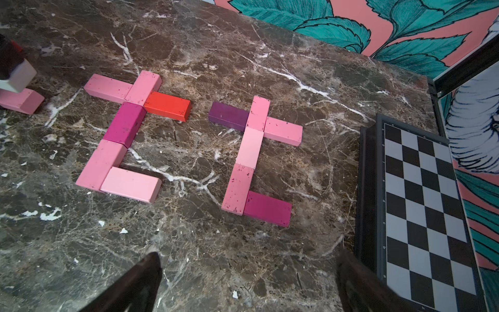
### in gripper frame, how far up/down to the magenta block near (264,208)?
down: 2.6 inches

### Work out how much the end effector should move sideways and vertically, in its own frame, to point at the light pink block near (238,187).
left: 0.5 inches, down: 1.8 inches

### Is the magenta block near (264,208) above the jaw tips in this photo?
yes

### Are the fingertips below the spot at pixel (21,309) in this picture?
no

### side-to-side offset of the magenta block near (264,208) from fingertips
right: 0.8 inches

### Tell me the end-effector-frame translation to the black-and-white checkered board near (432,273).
right: 8.6 inches, down: 4.5 inches, forward: 2.7 inches

